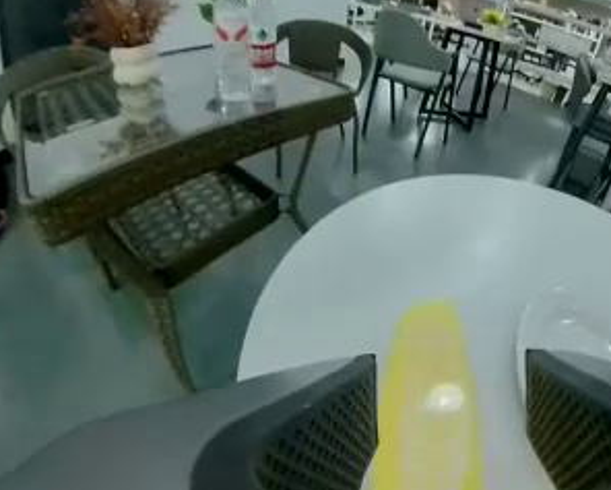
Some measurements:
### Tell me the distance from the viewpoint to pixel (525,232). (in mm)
Around 329 millimeters.

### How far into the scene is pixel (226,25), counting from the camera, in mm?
Around 502 millimeters.

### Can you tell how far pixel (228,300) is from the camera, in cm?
Around 117.2 centimeters.

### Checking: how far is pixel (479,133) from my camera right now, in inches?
Around 81.2 inches.

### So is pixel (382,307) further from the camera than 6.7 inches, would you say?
Yes.

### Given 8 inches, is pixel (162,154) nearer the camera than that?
No.

